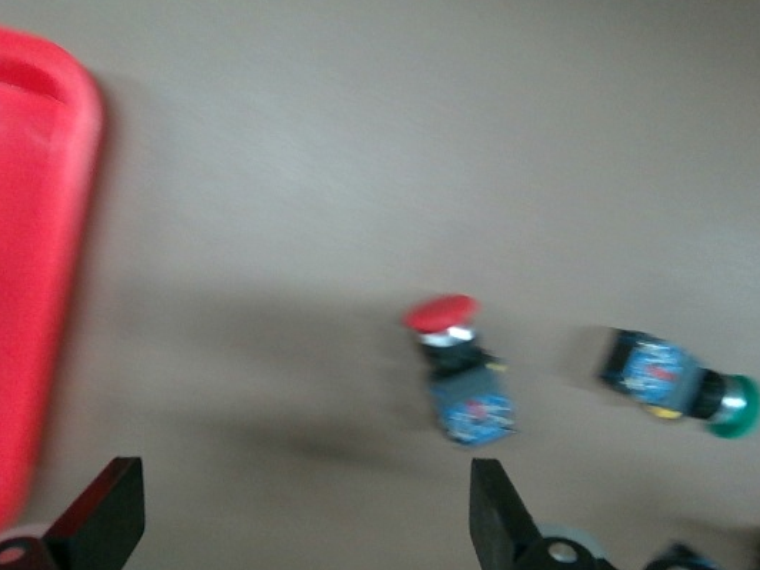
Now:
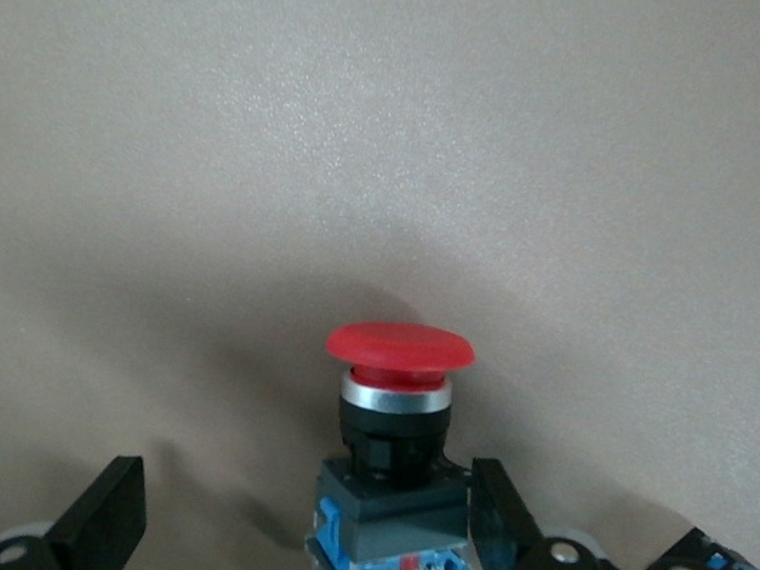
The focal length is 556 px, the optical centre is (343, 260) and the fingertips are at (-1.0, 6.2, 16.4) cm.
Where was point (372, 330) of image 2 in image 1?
[425, 307]
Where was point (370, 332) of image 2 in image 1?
[424, 308]
